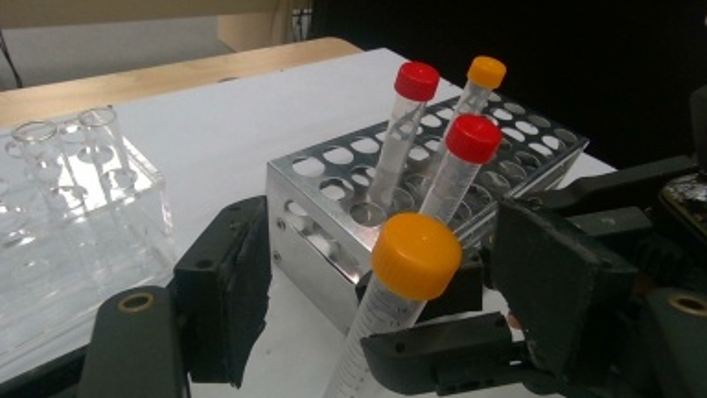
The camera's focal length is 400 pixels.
* **the red cap near (417,76) distance from viewpoint (meters):** 0.196
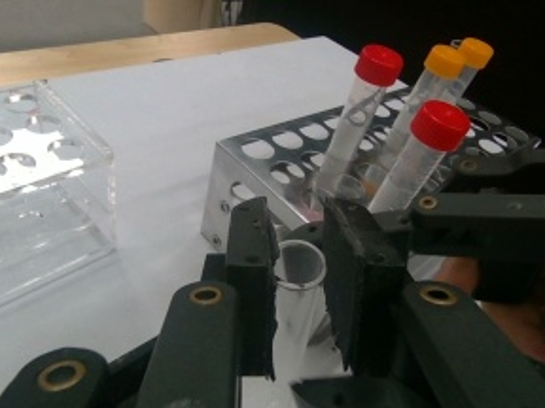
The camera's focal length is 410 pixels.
* **the red cap near (379,63) distance from viewpoint (meters):** 0.192
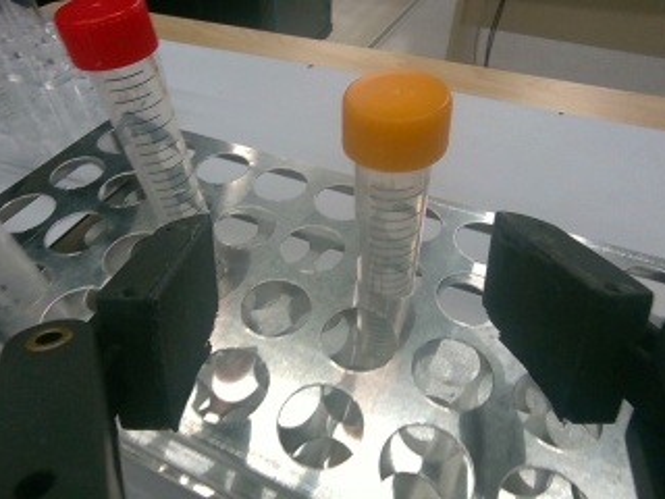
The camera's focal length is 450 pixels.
* **the orange cap near (397,100) distance from viewpoint (meters):** 0.083
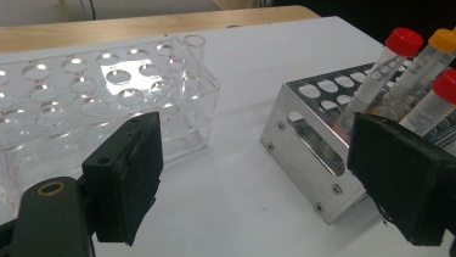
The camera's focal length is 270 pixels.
* **the red cap near (405,42) distance from viewpoint (meters):** 0.180
